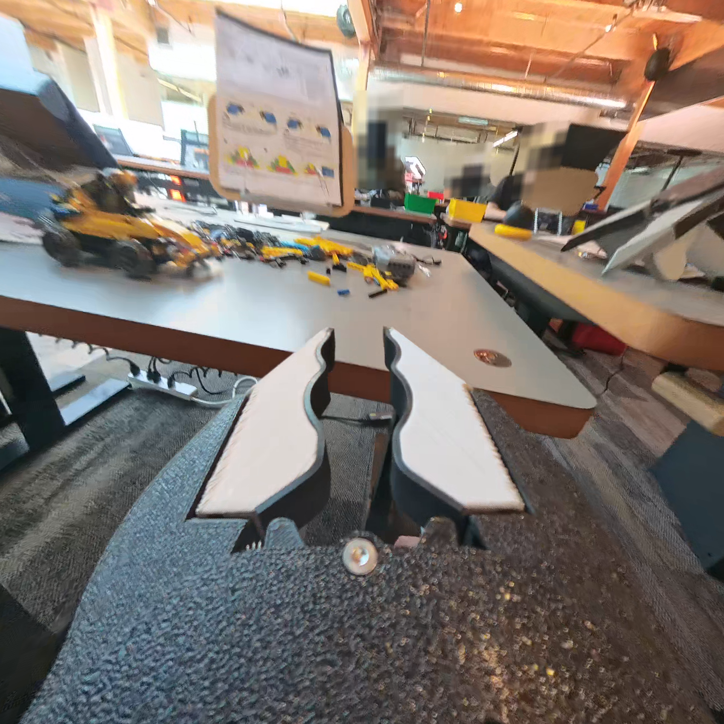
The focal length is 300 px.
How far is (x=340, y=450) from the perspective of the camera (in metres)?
1.07

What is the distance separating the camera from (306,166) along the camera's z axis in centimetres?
74.4

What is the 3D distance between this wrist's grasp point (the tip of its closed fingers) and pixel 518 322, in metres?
0.33

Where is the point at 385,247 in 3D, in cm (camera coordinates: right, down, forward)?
(4.3, -20.7, 54.8)

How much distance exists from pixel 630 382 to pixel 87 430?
2689mm

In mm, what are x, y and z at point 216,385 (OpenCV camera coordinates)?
(-611, 99, 1274)

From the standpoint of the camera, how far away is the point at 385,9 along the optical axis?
15.774ft

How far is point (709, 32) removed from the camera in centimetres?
395.7

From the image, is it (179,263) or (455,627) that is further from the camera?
(179,263)

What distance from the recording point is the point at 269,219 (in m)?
0.85

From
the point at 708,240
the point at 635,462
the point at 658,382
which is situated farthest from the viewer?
the point at 635,462

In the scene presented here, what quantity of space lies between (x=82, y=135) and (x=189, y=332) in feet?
1.80

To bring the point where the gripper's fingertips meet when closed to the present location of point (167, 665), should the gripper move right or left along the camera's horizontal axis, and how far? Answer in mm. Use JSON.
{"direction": "left", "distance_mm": 25}

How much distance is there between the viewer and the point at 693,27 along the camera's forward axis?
4.21 meters

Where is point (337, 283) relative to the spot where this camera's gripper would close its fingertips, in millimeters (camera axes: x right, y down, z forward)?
(-35, -98, 280)

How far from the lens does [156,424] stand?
3.406 ft

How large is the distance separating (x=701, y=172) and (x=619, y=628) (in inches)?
19.23

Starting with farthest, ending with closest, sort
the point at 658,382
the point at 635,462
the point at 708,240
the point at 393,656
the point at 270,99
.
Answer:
the point at 635,462, the point at 270,99, the point at 708,240, the point at 658,382, the point at 393,656

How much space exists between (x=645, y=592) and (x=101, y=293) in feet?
4.20

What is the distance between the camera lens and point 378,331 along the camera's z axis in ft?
1.01

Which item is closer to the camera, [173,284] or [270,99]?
[173,284]

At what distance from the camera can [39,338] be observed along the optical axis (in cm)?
137.6

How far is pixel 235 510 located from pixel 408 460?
39mm

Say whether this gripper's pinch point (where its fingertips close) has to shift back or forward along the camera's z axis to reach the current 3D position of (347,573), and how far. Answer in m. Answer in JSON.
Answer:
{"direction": "back", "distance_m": 0.103}

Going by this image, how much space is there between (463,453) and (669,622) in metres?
1.14

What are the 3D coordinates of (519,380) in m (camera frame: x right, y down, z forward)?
(0.135, 0.016, 0.261)

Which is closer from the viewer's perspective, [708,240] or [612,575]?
[612,575]
